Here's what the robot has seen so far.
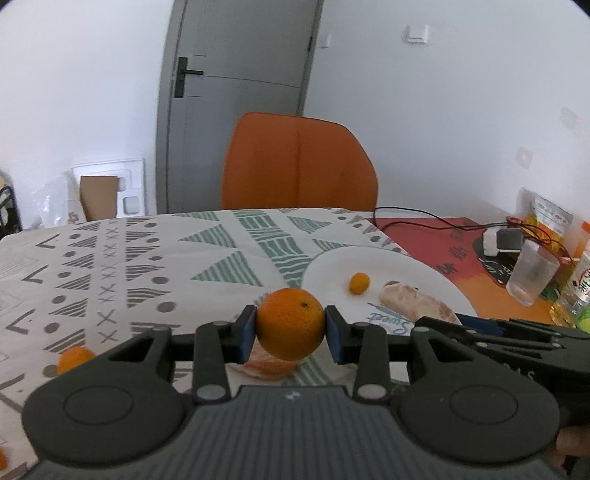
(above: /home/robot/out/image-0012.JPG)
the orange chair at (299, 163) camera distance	759 mm.
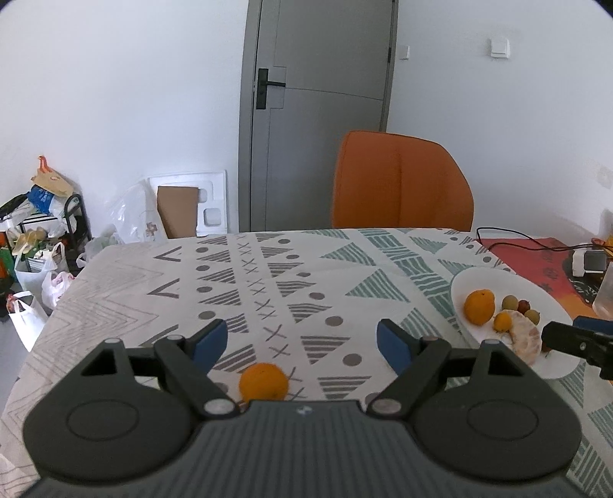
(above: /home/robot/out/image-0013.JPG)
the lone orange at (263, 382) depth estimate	194 mm.
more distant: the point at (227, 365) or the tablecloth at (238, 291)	The tablecloth at (238, 291).
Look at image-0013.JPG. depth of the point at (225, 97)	1314 mm.
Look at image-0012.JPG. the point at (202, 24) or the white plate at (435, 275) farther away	The point at (202, 24).
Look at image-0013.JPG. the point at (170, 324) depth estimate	267 mm.
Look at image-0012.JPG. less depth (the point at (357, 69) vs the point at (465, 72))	The point at (465, 72).
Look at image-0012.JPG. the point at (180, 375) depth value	190 mm.
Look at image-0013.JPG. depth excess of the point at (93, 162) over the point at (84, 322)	1004 mm.
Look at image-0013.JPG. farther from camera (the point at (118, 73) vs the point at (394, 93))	The point at (394, 93).
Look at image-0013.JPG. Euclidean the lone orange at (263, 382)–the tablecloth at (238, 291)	148 mm.
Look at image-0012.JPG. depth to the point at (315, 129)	760 mm.
